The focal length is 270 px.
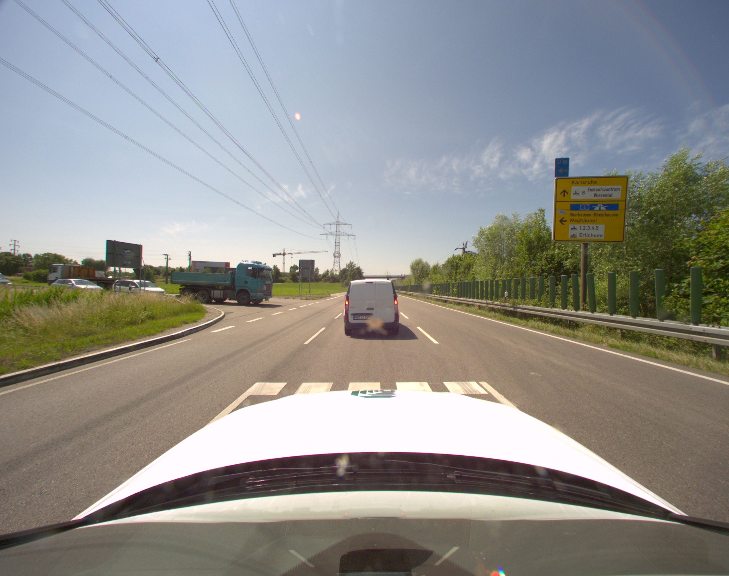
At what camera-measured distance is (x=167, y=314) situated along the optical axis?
1210 cm

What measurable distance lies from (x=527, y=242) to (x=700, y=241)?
8386 mm

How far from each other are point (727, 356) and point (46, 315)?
16.5 meters

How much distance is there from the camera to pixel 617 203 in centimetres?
1033

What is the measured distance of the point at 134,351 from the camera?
678cm

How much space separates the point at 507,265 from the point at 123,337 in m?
20.8

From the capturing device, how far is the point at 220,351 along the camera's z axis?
6601mm

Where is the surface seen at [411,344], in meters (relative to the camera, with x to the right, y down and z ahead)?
(1.21, 1.65, 7.82)

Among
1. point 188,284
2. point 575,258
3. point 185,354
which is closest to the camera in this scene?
point 185,354

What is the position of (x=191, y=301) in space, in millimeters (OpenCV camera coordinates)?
(-9362, 807, 14340)

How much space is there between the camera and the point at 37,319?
25.1ft

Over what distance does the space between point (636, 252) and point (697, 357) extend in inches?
339

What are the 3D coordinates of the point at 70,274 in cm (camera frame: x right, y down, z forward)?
(-3538, -133, 3230)

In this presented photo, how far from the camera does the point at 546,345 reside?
6.96 metres

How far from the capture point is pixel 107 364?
5.58 m

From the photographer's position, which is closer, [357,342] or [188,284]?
[357,342]

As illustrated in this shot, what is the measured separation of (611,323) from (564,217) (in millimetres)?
4877

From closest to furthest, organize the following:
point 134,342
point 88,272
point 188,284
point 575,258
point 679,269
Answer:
point 134,342, point 679,269, point 575,258, point 188,284, point 88,272

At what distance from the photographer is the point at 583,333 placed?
813 cm

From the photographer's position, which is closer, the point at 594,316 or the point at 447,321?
the point at 594,316

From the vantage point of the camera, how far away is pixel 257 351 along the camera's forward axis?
6.48 metres

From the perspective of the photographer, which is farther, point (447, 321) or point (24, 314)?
point (447, 321)

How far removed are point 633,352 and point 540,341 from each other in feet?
6.03
